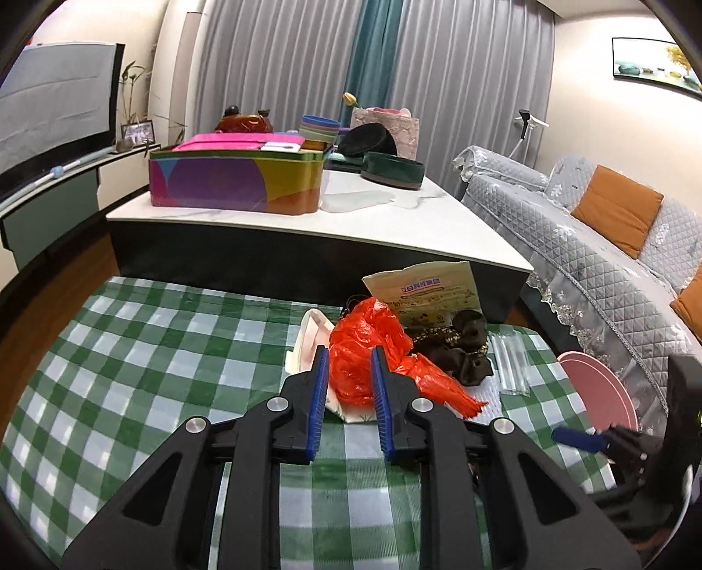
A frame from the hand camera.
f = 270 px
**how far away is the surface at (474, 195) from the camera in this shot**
1.423m

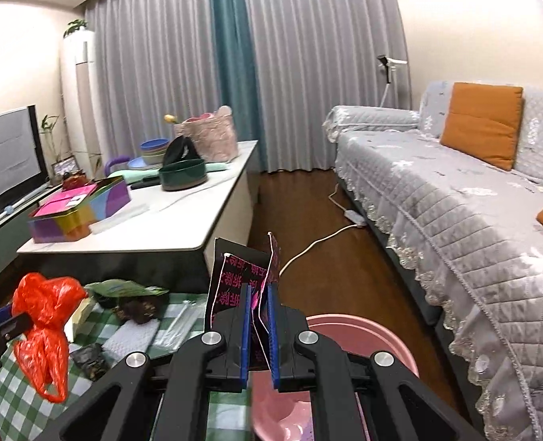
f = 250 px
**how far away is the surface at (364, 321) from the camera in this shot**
0.358m

